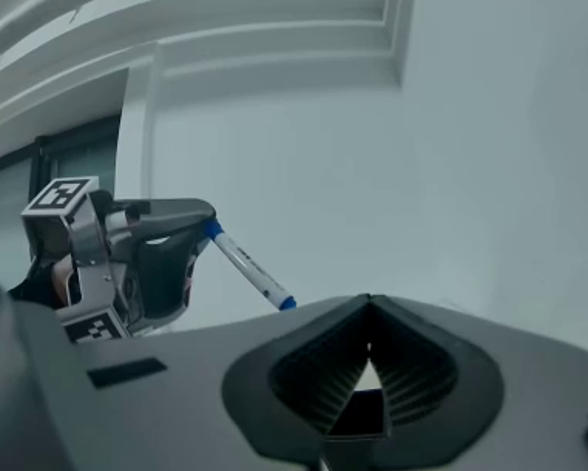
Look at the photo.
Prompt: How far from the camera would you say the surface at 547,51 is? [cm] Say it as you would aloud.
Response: fourteen centimetres

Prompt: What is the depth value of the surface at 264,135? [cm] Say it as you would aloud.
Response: seventy-four centimetres

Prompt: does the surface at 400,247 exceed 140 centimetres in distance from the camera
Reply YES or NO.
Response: NO

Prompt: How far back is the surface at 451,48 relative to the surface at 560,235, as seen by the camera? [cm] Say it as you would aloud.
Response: fourteen centimetres

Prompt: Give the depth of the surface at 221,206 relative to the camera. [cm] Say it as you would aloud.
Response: seventy-six centimetres

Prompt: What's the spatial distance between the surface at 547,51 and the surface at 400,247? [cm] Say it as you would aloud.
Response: sixty-seven centimetres

